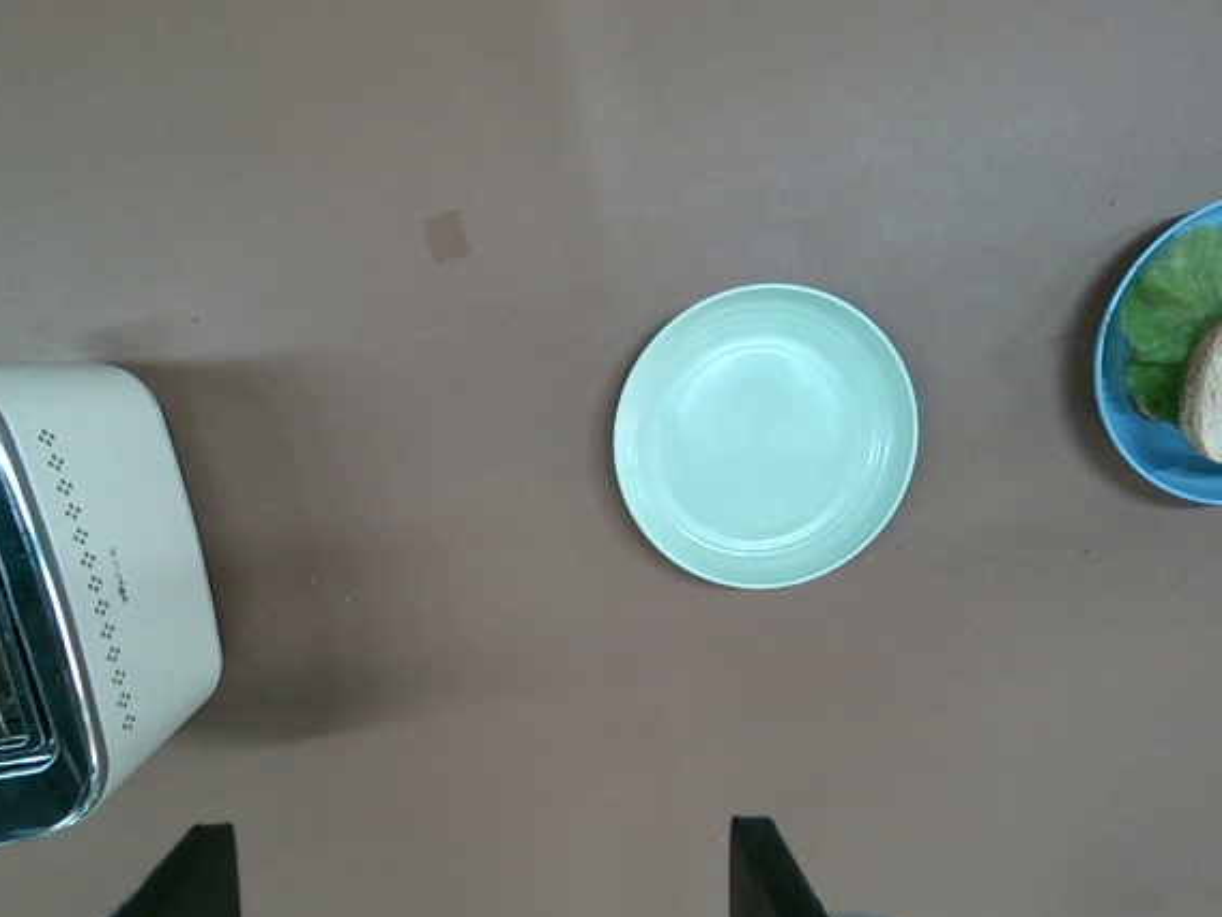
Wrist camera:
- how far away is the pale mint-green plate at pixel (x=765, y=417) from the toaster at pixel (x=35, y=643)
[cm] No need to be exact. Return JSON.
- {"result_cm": 45}
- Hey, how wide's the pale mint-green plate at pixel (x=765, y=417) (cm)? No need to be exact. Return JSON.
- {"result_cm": 20}
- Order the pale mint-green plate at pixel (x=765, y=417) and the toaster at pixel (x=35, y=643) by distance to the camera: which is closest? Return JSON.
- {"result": "toaster"}
